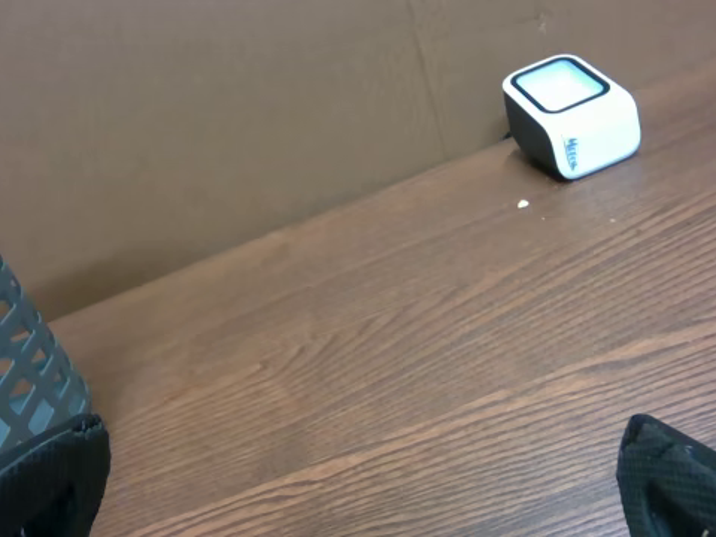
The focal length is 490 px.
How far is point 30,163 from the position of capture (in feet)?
1.840

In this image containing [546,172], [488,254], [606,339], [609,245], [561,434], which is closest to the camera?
[561,434]

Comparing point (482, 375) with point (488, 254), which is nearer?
point (482, 375)

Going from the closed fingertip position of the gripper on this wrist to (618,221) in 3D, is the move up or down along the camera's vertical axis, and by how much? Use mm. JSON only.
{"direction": "up", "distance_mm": 73}

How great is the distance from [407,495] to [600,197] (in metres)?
0.322

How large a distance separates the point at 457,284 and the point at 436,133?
272 mm

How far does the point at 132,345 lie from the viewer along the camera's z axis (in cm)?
51.3

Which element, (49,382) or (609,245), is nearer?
(49,382)

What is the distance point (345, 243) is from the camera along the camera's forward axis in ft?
1.757

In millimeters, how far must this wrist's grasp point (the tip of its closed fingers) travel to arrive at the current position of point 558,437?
211

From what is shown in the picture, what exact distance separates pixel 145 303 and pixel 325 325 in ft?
0.924

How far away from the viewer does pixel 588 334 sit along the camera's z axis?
316 mm

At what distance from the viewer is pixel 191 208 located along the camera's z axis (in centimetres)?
61.2

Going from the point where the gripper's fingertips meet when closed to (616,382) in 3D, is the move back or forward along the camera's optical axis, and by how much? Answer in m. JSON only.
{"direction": "forward", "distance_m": 0.185}

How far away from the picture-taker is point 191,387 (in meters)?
0.417

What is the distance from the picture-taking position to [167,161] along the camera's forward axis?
1.906 feet

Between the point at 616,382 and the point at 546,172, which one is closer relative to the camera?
the point at 616,382

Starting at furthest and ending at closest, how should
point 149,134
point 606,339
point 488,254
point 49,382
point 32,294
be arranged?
1. point 32,294
2. point 149,134
3. point 488,254
4. point 49,382
5. point 606,339

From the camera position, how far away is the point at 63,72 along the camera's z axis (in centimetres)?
52.1

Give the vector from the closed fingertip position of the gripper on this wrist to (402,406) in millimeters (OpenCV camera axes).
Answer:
(30, 57, 226)

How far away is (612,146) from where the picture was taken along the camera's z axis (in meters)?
0.465

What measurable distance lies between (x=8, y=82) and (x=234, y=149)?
247 millimetres

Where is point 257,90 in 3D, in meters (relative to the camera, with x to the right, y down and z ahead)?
(-0.116, -0.205, 0.556)

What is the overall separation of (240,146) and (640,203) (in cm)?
42.9

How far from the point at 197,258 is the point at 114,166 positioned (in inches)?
5.94

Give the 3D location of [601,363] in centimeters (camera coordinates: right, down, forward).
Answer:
(14.9, 5.8, 29.4)

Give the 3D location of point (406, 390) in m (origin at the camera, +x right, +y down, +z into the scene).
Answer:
(0.033, 0.083, 0.331)
